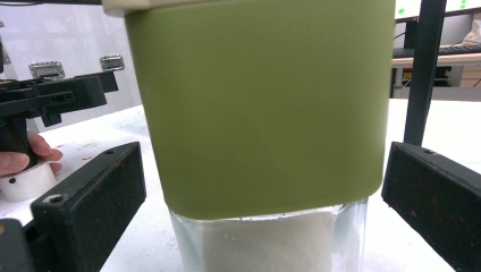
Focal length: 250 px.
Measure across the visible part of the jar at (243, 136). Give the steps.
Physical size ≈ 5.3 cm
Opposite edges: (150, 136), (385, 136)
Size in pixels = 385 - 150 = 235 px
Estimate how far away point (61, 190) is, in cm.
6.1
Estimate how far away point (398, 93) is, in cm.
141.5
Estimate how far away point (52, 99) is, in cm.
18.3
